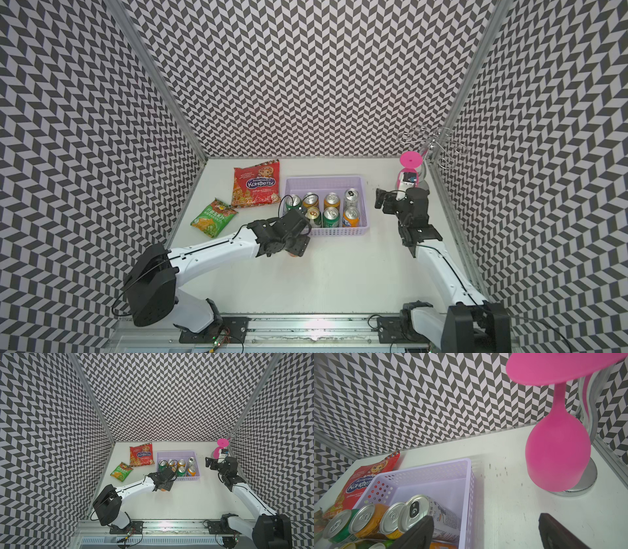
Prompt: In the gripper's camera frame: up or down to point at the upturned pink goblet near (559, 454)? Reply in plain English.
Response: Judging by the wrist camera, the tool tip reaches alignment with the upturned pink goblet near (559, 454) by moving up.

Prompt: My fingers vs the basket near (424, 475): how far apart, left to right? Reply in plain English.
Response: Centering the tool tip on the basket near (424, 475) calls for a sideways translation of 18.0 centimeters left.

Prompt: How far does the upturned pink goblet near (559, 454) sit to either side of the jaws? Reply in plain English.
Response: The side-to-side move that centers the gripper on the upturned pink goblet near (559, 454) is 8.9 centimeters right.

Prompt: How far ahead of the fingertips, along the approach axis, is the upturned pink goblet near (559, 454)? Reply in plain English.
Response: Depth-wise, along the approach, the upturned pink goblet near (559, 454) lies in front of the fingers by 5.0 centimeters.

Prompt: Compute the distance along the gripper's forward axis from the finger tips to the basket near (424, 475). Reply in plain English.
Response: Along the gripper's pointing direction, the basket near (424, 475) lies ahead of the fingertips by 23.0 centimeters.

